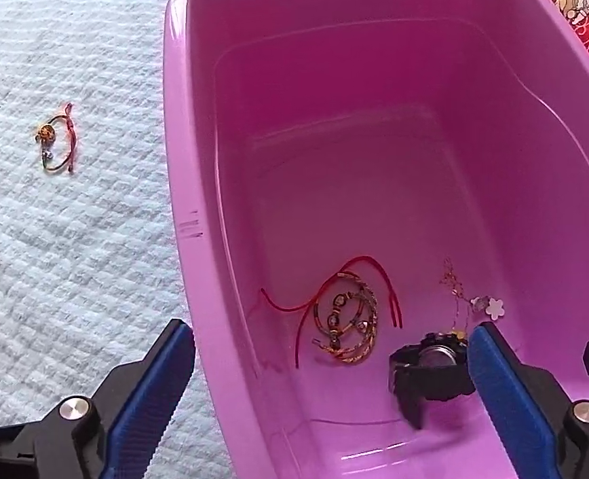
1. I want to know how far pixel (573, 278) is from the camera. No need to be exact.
25cm
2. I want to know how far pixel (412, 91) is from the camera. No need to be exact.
37cm
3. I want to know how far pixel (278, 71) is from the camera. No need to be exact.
31cm
